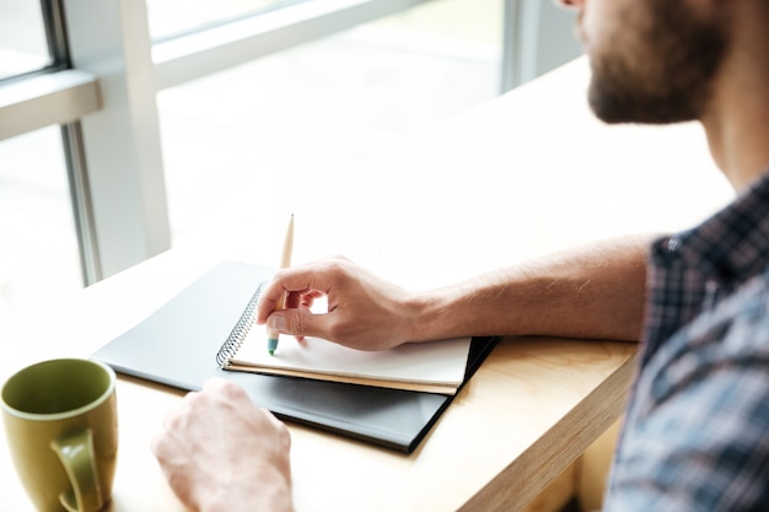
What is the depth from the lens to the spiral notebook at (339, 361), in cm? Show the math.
Opposite edges: (236, 324), (470, 353)
True span across the view ≈ 22.5 cm
Span in the image = sqrt((470 - 236)^2 + (353 - 324)^2) = 236 px
Focal length ≈ 900 px
Depth = focal length * true span / span in the image = 900 * 22.5 / 236 = 85.8 cm
